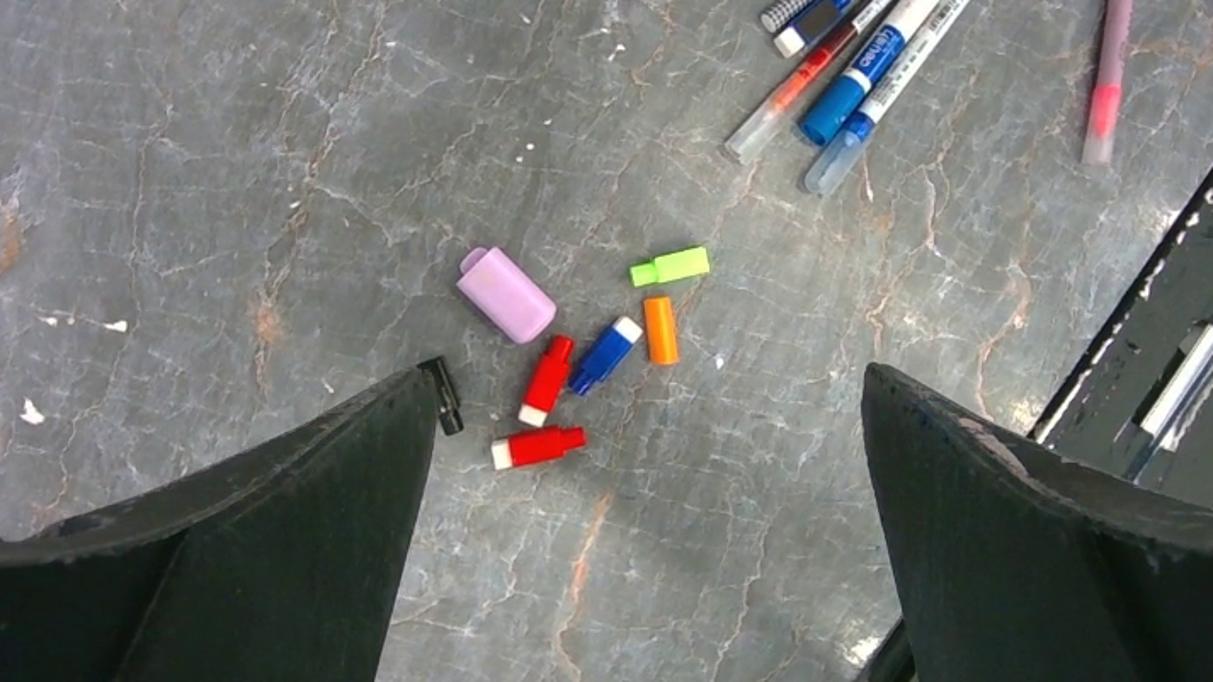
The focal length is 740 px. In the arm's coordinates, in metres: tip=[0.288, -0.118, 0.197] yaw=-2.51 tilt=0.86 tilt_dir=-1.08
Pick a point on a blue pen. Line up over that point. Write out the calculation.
Blue pen: pixel (620, 337)
Where the gripper would land: (586, 318)
Error right in the picture ≈ 0.014 m
Error up in the picture ≈ -0.008 m
Picture right, in the arm's axes = (cos(yaw), sin(yaw)) = (cos(-2.51), sin(-2.51)) = (-0.807, -0.590)
Picture up, in the arm's axes = (-sin(yaw), cos(yaw)) = (0.590, -0.807)
Move = error right × picture right + error up × picture up = 0.014 × (-0.807, -0.590) + (-0.008) × (0.590, -0.807) = (-0.016, -0.002) m
Target = tip + move = (0.288, -0.118) + (-0.016, -0.002) = (0.272, -0.120) m
Distance to move = √((-0.016)² + (-0.002)²) = 0.016 m
Already lined up (within 0.02 m)? 0.016 < 0.02, so yes
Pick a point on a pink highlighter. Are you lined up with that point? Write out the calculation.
Pink highlighter: pixel (495, 283)
Where the gripper would land: (586, 318)
Error right in the picture ≈ -0.038 m
Error up in the picture ≈ 0.017 m
Picture right, in the arm's axes = (cos(yaw), sin(yaw)) = (cos(-2.51), sin(-2.51)) = (-0.807, -0.590)
Picture up, in the arm's axes = (-sin(yaw), cos(yaw)) = (0.590, -0.807)
Move = error right × picture right + error up × picture up = -0.038 × (-0.807, -0.590) + 0.017 × (0.590, -0.807) = (0.041, 0.009) m
Target = tip + move = (0.288, -0.118) + (0.041, 0.009) = (0.329, -0.109) m
Distance to move = √(0.041² + 0.009²) = 0.042 m
Lined up (within 0.02 m)? 0.042 ≥ 0.02, so no
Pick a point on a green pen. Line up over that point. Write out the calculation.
Green pen: pixel (676, 266)
Where the gripper would land: (586, 318)
Error right in the picture ≈ 0.039 m
Error up in the picture ≈ 0.023 m
Picture right, in the arm's axes = (cos(yaw), sin(yaw)) = (cos(-2.51), sin(-2.51)) = (-0.807, -0.590)
Picture up, in the arm's axes = (-sin(yaw), cos(yaw)) = (0.590, -0.807)
Move = error right × picture right + error up × picture up = 0.039 × (-0.807, -0.590) + 0.023 × (0.590, -0.807) = (-0.018, -0.042) m
Target = tip + move = (0.288, -0.118) + (-0.018, -0.042) = (0.270, -0.160) m
Distance to move = √((-0.018)² + (-0.042)²) = 0.046 m
Already lined up (within 0.02 m)? 0.046 ≥ 0.02, so no
